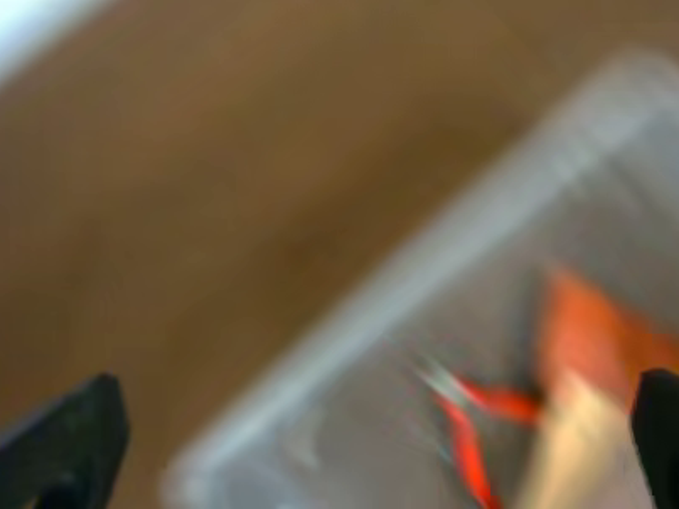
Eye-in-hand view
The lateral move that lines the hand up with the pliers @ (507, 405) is 8 centimeters to the right.
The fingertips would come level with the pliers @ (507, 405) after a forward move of 19 centimeters.
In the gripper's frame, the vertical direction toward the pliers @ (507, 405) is down.
